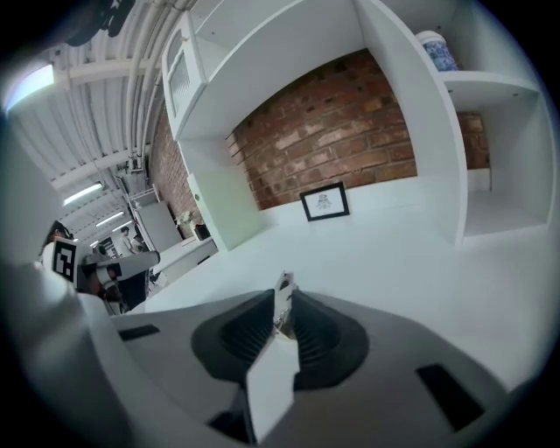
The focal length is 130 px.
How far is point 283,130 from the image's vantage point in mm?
485

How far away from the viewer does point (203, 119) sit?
0.368 meters

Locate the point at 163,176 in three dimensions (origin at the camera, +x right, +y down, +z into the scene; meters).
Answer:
(-1.867, -0.754, 1.579)

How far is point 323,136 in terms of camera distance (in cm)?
42.3

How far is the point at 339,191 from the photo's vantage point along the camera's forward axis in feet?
1.284

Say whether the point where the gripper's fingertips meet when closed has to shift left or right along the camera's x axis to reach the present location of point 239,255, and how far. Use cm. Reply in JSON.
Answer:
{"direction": "left", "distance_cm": 13.5}

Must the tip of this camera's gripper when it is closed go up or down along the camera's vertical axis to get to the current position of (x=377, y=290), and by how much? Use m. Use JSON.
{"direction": "down", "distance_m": 0.033}

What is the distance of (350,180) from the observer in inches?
17.45

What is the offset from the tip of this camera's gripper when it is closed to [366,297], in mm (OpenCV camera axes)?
(114, 41, 33)

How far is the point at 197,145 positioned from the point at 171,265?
0.816 metres

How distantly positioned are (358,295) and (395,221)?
235mm

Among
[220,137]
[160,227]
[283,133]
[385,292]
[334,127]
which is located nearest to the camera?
[385,292]

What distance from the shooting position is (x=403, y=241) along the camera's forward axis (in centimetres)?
19.5

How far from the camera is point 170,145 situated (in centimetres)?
109.6

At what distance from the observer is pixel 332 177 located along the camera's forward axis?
474 millimetres

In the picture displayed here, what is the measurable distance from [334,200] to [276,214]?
0.268 meters

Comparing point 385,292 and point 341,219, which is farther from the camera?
point 341,219

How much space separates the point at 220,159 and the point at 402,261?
72.4cm

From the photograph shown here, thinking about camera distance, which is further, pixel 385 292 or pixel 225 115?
pixel 225 115

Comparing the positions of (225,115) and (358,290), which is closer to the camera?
(358,290)

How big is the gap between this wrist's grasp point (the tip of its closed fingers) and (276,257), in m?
0.221

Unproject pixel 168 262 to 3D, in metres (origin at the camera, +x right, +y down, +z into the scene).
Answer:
(-0.833, 0.282, 0.766)

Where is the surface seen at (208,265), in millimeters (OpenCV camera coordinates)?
(-260, 145, 419)

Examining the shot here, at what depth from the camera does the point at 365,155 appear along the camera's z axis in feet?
1.241

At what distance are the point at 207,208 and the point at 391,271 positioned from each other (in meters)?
0.526

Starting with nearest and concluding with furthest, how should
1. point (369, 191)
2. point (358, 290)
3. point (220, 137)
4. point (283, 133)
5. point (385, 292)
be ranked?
point (385, 292)
point (358, 290)
point (369, 191)
point (283, 133)
point (220, 137)

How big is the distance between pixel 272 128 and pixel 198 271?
0.646 meters
